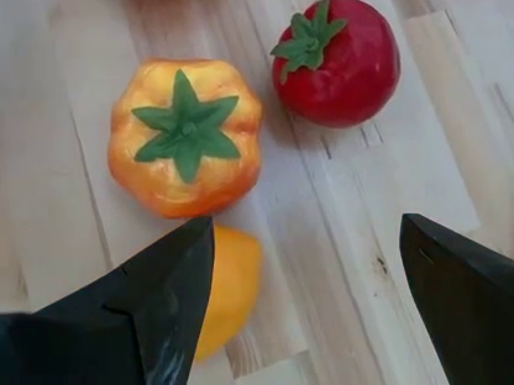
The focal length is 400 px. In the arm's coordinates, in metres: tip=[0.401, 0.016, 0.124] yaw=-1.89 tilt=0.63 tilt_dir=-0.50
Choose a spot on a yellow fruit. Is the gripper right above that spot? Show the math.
Yellow fruit: pixel (239, 251)
Where the gripper would land: (262, 257)
Gap right in the image ≈ -0.015 m
Gap up in the image ≈ 0.001 m
Image right, in the arm's axes = (cos(yaw), sin(yaw)) = (cos(-1.89), sin(-1.89)) = (-0.314, -0.949)
Image up, in the arm's axes = (-sin(yaw), cos(yaw)) = (0.949, -0.314)
Move = gap right × image right + gap up × image up = -0.015 × (-0.314, -0.949) + 0.001 × (0.949, -0.314) = (0.006, 0.014) m
New position = tip + move = (0.401, 0.016) + (0.006, 0.014) = (0.407, 0.030) m
Length of the move = √(0.006² + 0.014²) = 0.015 m
Lined up (within 0.02 m)? 0.015 < 0.02, so yes
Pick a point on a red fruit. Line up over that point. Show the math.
Red fruit: pixel (335, 69)
Where the gripper would land: (262, 257)
Gap right in the image ≈ 0.029 m
Gap up in the image ≈ 0.088 m
Image right, in the arm's axes = (cos(yaw), sin(yaw)) = (cos(-1.89), sin(-1.89)) = (-0.314, -0.949)
Image up, in the arm's axes = (-sin(yaw), cos(yaw)) = (0.949, -0.314)
Move = gap right × image right + gap up × image up = 0.029 × (-0.314, -0.949) + 0.088 × (0.949, -0.314) = (0.074, -0.055) m
New position = tip + move = (0.401, 0.016) + (0.074, -0.055) = (0.475, -0.039) m
Length of the move = √(0.074² + (-0.055)²) = 0.092 m
Lined up already (within 0.02 m)? 0.092 ≥ 0.02, so no
